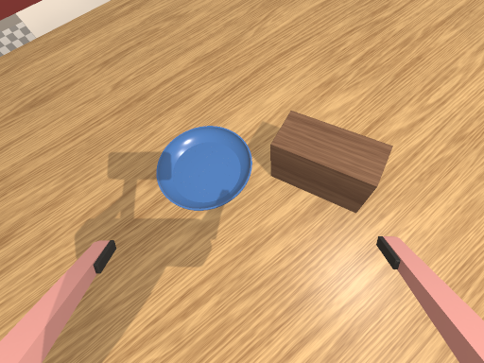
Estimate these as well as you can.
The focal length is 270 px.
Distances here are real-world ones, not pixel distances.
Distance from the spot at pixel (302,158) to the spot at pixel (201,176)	5.5 in
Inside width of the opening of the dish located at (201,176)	4.8 in
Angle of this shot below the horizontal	63 deg
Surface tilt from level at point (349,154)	0 deg
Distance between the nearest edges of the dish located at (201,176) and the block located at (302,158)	0.9 in
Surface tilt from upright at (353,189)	0 deg
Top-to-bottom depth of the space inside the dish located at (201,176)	0.6 in
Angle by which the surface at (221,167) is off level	0 deg
